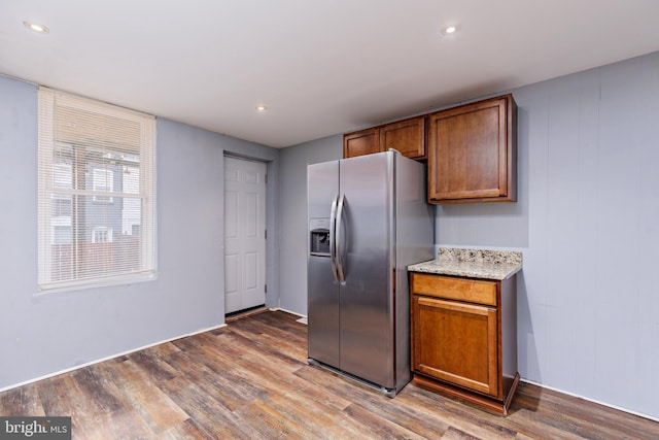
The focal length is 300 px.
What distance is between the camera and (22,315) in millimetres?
2373

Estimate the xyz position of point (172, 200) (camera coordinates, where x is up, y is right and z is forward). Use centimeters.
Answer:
(22, -175, 331)

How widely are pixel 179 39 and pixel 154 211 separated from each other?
191 centimetres

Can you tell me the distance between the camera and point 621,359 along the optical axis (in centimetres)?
206

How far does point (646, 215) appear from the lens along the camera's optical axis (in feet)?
6.54

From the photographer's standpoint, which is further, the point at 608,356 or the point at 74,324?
the point at 74,324

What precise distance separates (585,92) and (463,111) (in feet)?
2.76

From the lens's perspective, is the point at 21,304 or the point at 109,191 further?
the point at 109,191

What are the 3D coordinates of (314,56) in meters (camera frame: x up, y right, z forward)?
(1.12, -0.10, 2.04)

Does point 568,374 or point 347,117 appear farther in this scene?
point 347,117

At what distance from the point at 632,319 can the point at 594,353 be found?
1.14 feet

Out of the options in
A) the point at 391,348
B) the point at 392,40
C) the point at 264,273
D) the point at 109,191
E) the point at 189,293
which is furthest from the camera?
the point at 264,273

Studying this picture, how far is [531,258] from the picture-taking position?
2416 millimetres

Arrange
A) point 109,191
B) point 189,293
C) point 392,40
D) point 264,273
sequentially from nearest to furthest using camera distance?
point 392,40 → point 109,191 → point 189,293 → point 264,273

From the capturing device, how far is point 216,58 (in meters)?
2.07

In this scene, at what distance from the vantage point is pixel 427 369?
2326mm

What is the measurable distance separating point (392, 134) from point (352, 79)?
2.34 feet

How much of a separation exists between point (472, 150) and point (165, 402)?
3.00 metres

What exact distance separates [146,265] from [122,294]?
1.15ft

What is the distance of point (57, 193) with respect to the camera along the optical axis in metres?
2.56

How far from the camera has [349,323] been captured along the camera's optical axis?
248 cm

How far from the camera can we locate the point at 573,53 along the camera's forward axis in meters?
1.99

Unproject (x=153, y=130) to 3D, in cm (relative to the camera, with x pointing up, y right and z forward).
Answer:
(95, -186, 316)
